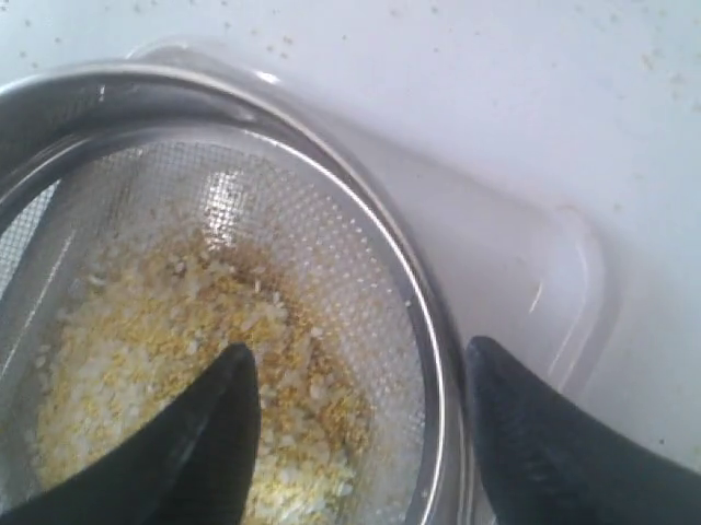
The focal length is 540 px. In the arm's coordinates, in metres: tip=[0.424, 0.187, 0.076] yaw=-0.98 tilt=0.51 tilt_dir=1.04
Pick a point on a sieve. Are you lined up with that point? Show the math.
Sieve: pixel (133, 155)
Going straight down, the gripper lands at: (391, 361)
Gap right in the picture ≈ -0.096 m
Gap up in the picture ≈ 0.070 m
Picture right, in the arm's axes = (cos(yaw), sin(yaw)) = (cos(-0.98), sin(-0.98)) = (0.557, -0.830)
Picture up, in the arm's axes = (-sin(yaw), cos(yaw)) = (0.830, 0.557)
Move = gap right × picture right + gap up × picture up = -0.096 × (0.557, -0.830) + 0.070 × (0.830, 0.557) = (0.005, 0.119) m
New position = tip + move = (0.424, 0.187) + (0.005, 0.119) = (0.429, 0.306) m
Length of the move = √(0.005² + 0.119²) = 0.119 m
Lined up (within 0.02 m)? 0.119 ≥ 0.02, so no
